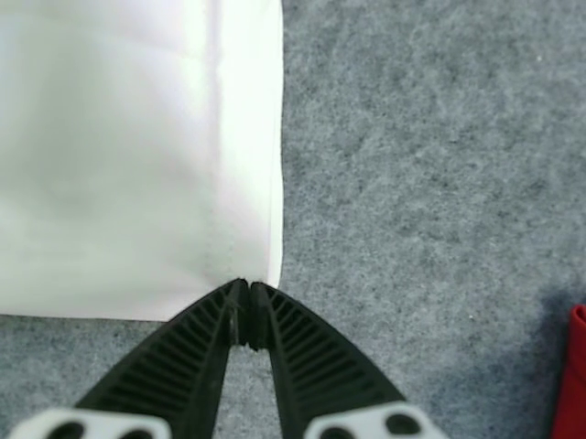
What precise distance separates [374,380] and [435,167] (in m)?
0.08

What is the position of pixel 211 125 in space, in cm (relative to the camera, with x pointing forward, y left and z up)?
(13.1, 2.4, 2.8)

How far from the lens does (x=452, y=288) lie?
5.63 inches

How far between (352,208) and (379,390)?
0.07 meters

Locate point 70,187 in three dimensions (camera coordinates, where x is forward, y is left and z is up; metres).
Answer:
(0.132, 0.068, 0.008)

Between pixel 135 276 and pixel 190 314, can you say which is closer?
pixel 190 314

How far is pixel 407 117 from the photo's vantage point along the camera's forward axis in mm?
135

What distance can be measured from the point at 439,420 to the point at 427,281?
5.2cm

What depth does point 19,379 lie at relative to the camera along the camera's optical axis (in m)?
0.14

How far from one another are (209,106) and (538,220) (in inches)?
4.53

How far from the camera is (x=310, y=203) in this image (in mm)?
137

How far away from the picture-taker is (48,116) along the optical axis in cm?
12.9

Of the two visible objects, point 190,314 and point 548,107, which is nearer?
point 190,314

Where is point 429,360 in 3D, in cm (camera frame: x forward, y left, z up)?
(14.6, -5.0, -5.1)

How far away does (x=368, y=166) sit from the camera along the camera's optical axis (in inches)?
5.36

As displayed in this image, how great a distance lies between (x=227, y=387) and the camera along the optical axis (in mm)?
145

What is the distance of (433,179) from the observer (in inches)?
5.42

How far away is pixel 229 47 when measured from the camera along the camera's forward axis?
5.04 inches

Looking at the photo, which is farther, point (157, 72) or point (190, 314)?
point (157, 72)

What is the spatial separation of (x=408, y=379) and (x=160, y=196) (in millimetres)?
106
